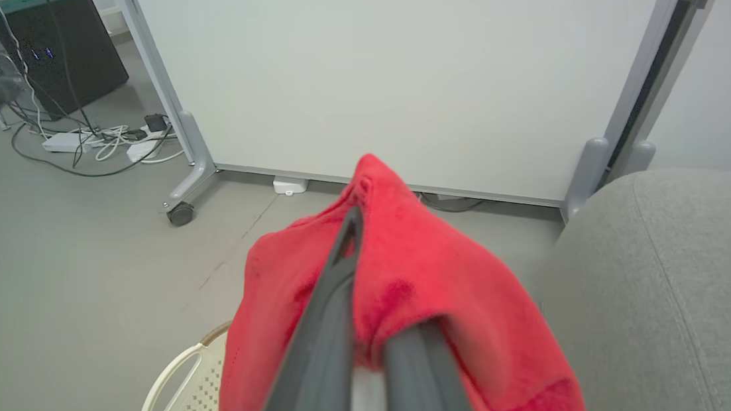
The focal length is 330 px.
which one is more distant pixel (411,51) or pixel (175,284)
Comparing how far pixel (411,51) and pixel (175,284) are from the camera, the farther is pixel (175,284).
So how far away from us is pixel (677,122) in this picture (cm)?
By my estimate, pixel (677,122) is 53.6 cm from the camera.
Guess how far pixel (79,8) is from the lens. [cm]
Seen from the camera, pixel (79,8) lies at a depth of 151.3 cm.
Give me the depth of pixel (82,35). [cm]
From the lens, pixel (82,35) is about 154.6 cm away.
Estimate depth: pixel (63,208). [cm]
The z-distance from the camera to pixel (63,208) is 95.2 cm.
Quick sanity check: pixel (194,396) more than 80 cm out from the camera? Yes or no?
no
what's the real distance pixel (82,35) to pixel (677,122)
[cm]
The distance from pixel (82,35) to pixel (677,122) is 231.6 cm.
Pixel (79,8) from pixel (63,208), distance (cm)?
The distance separating pixel (79,8) and pixel (63,208) is roughly 123.2 cm.
